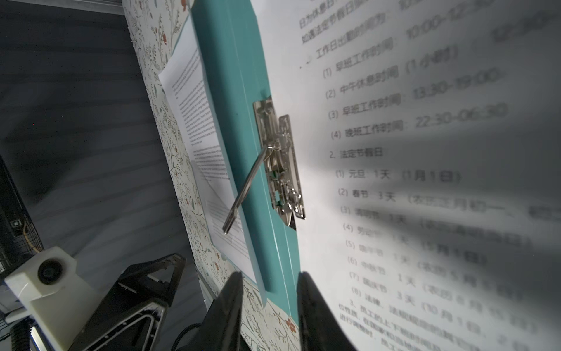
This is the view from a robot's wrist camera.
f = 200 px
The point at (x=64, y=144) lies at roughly 0.47 m from the camera.
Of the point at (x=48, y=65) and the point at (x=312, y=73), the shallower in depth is the point at (x=312, y=73).
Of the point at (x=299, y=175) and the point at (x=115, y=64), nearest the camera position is the point at (x=299, y=175).
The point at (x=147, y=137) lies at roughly 0.57 m from the camera.
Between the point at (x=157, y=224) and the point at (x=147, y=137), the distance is 0.25 m.
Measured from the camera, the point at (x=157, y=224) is 0.61 m away.
